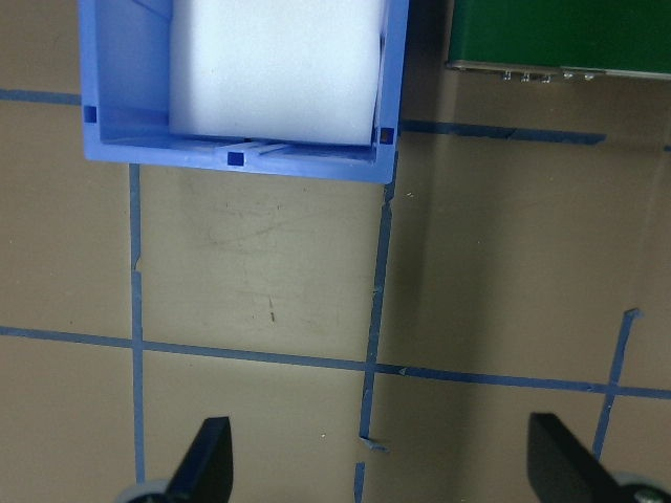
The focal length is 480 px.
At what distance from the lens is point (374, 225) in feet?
1.481

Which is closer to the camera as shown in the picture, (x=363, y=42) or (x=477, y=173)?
(x=363, y=42)

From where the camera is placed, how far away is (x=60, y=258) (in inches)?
18.91

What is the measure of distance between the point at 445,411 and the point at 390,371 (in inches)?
2.76

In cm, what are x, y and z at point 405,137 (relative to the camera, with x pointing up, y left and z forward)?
(10.2, -5.8, 43.1)

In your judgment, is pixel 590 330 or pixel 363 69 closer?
pixel 363 69

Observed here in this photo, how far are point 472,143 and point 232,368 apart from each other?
320 millimetres

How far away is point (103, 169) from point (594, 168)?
1.468 feet

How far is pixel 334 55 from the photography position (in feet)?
1.287

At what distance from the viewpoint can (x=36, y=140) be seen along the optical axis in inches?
17.87

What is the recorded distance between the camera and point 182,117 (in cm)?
40.7

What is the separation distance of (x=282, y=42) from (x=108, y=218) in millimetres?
236

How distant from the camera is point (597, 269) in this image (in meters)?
0.447

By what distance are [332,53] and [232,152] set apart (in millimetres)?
144

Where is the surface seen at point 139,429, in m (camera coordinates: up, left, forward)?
(-0.190, 0.214, 0.521)

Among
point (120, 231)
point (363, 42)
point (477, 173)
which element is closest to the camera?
point (363, 42)

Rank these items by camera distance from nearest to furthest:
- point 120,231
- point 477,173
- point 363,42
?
point 363,42 < point 477,173 < point 120,231

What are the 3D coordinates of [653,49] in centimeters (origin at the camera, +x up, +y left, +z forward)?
(14.2, -22.0, 33.9)

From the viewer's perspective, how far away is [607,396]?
0.476 metres

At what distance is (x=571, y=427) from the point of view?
48.5 cm

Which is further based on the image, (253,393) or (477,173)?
(253,393)

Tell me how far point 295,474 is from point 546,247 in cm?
34.8

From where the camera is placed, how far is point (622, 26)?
0.337 metres
